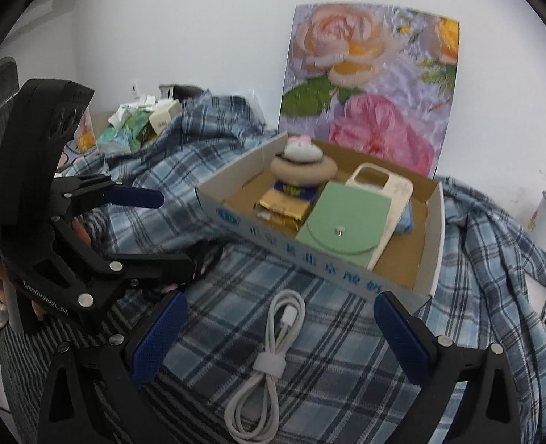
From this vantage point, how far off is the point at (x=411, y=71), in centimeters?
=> 22.4 centimeters or so.
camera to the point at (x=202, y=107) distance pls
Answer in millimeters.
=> The point at (x=202, y=107) sits about 390 millimeters away.
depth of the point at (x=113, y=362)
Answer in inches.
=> That's 1.9 inches.
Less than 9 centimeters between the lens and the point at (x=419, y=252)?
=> No.
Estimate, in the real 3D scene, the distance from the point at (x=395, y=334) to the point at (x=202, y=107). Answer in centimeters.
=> My estimate is 46.3 centimeters.
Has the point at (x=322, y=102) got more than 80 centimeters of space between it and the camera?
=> No.
